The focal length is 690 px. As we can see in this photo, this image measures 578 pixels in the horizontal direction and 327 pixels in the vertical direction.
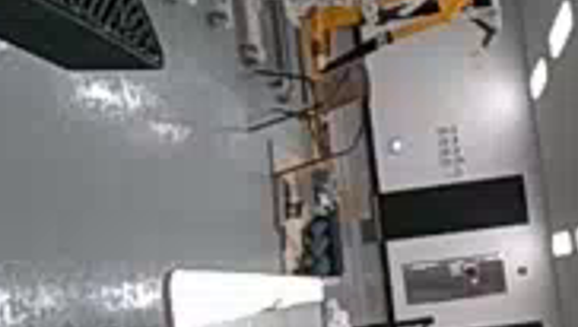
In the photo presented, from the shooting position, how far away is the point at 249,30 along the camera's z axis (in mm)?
4372

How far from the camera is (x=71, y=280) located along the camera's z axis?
7.485 ft

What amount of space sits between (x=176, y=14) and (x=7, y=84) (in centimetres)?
144.8

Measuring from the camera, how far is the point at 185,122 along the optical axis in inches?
134.66

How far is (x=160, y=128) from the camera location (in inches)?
123.95

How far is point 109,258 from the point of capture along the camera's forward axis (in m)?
2.535

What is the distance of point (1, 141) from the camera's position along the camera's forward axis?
2.085 metres

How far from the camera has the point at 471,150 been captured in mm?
7172

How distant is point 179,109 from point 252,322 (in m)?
1.986

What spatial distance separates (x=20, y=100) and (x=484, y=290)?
19.563 feet

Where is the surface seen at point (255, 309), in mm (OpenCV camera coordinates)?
(-73, 335, 1579)

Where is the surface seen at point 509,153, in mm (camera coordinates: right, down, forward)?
(2348, -110, 7109)

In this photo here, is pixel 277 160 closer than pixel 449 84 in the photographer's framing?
Yes

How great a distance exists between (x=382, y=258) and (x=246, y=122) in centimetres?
355.9

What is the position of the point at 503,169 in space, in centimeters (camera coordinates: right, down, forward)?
(228.5, 6.0, 712.0)

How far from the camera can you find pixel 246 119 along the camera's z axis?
4312 mm

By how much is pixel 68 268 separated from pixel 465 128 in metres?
5.586

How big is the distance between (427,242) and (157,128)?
4761mm

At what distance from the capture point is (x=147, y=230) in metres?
2.862
